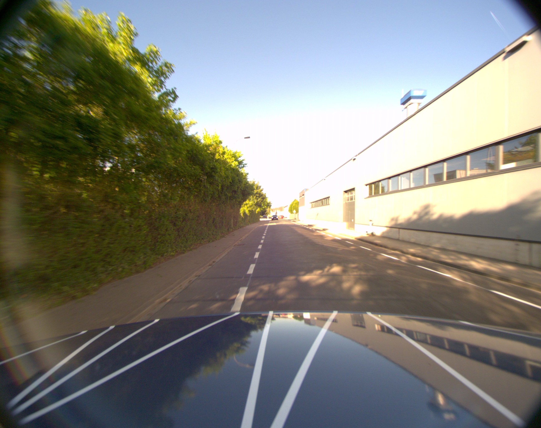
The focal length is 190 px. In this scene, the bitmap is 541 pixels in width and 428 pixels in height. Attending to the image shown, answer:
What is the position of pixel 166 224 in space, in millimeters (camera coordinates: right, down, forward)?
(-3589, 271, 6489)

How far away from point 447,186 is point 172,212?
466 inches

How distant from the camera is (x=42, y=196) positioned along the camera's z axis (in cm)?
318

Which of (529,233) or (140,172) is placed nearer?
(140,172)

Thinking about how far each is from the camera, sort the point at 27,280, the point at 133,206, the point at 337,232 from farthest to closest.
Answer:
the point at 337,232 > the point at 133,206 > the point at 27,280

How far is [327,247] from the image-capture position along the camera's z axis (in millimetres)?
8788

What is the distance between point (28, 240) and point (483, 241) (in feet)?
41.1

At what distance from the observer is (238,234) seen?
15781 millimetres

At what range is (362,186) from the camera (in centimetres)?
1682

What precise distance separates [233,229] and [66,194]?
14.8 metres

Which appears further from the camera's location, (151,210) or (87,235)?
(151,210)

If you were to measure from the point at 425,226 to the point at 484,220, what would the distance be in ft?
9.33

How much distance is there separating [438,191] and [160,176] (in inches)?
463

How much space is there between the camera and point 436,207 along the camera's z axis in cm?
921

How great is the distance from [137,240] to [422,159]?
13162mm

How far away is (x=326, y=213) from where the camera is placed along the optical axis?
28.2 m

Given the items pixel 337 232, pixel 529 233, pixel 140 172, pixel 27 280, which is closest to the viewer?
pixel 27 280

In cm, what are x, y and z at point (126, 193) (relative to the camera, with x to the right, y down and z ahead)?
(-351, -55, 460)

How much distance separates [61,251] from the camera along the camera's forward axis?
3327 mm

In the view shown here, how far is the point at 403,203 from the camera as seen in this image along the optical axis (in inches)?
456

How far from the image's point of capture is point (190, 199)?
748 centimetres

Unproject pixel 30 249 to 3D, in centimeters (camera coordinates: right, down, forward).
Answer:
(-382, 53, 302)

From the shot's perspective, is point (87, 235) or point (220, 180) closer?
point (87, 235)
